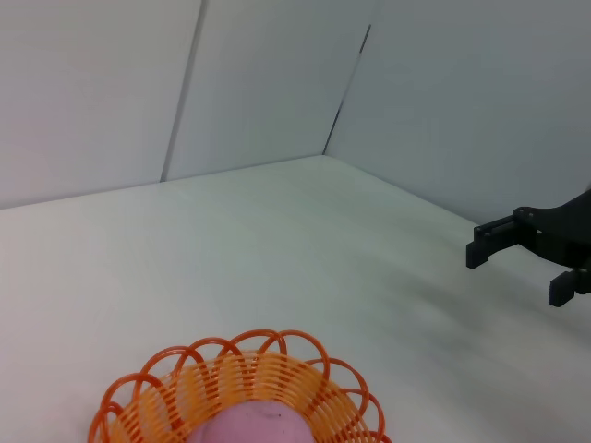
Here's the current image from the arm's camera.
From where the picture was taken, the point at (49,349) is about 36.0cm away.
From where the picture was taken, the point at (115,173) is about 58.7cm away.
From where the picture was taken, the point at (542,401) is about 48.6cm away.
From where the picture was taken, the point at (456,24) is about 85.1cm away.
From where the picture was taken, the point at (208,41) is about 60.7cm away.
From where the picture was taken, the point at (548,81) is about 80.4cm away.
A straight line from the point at (208,41) to the point at (247,25) would be 6.7cm long.
